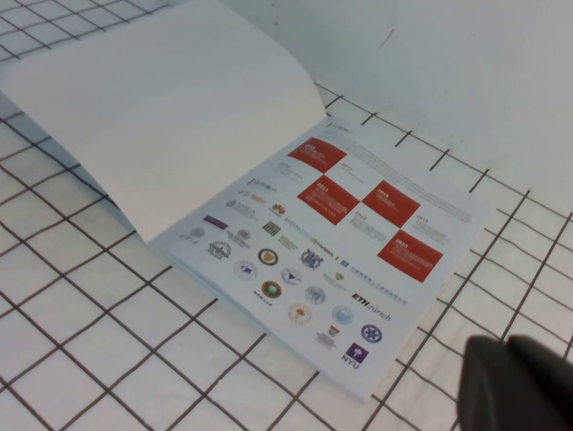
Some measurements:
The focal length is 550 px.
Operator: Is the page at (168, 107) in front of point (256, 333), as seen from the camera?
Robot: No.
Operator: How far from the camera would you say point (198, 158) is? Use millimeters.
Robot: 512
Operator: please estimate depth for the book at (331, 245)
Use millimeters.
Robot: 486
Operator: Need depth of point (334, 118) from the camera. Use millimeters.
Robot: 640
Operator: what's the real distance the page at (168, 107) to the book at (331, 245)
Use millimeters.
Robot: 202
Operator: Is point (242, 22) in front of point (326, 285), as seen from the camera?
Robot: No.
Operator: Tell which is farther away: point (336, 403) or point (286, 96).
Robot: point (286, 96)
